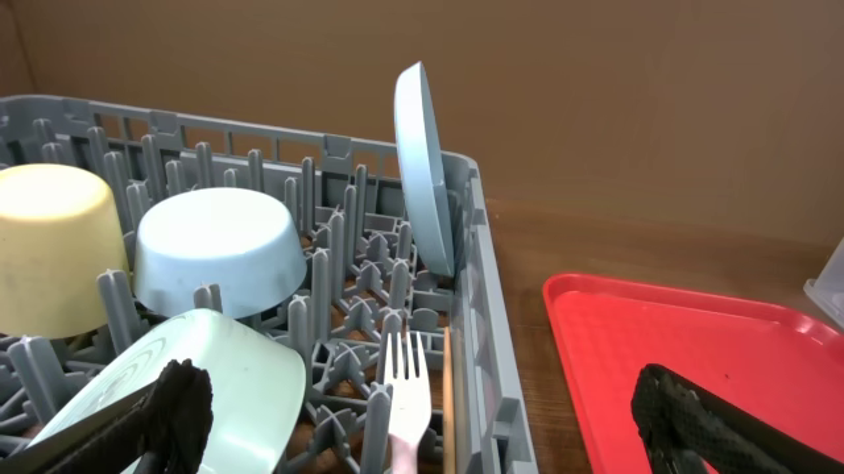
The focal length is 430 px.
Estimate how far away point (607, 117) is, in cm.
56.7
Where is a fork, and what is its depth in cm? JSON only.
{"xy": [412, 386], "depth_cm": 22.3}
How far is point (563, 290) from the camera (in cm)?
43.2
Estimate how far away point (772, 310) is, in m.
0.440
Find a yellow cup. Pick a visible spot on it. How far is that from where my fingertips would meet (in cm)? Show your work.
Where the fingertips would meet: at (417, 389), depth ≈ 9.5 cm
Yellow cup: at (60, 221), depth ≈ 22.3 cm
Ahead = object depth − fingertip depth = 22.3 − 9.5 = 12.8 cm
Right of the fingertips ≈ -19.0 cm
Down from the fingertips ≈ -4.2 cm
Total distance = √(ahead² + right² + down²) = √(12.8² + (-19.0)² + (-4.2)²) = 23.3 cm
